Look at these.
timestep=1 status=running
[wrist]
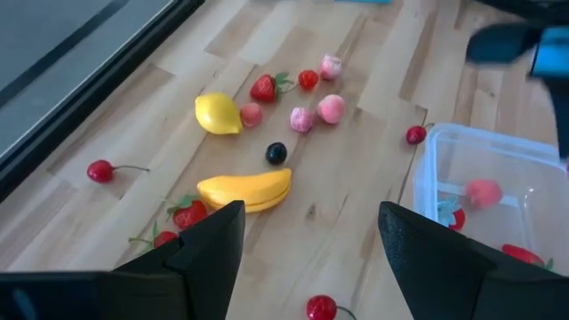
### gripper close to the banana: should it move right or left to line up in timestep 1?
left

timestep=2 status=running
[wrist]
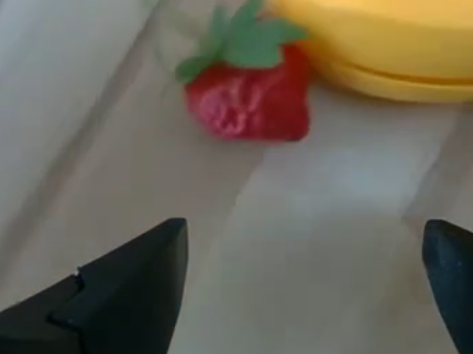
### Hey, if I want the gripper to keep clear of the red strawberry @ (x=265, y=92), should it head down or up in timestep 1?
down

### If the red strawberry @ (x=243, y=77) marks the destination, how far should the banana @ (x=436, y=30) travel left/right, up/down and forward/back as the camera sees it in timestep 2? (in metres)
0.045 meters left, 0.011 meters down and 0.002 meters back

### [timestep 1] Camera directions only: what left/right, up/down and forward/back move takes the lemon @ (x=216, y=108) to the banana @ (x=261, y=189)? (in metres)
0.051 meters right, 0.084 meters down and 0.029 meters back

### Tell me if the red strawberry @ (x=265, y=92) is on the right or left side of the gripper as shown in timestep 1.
left

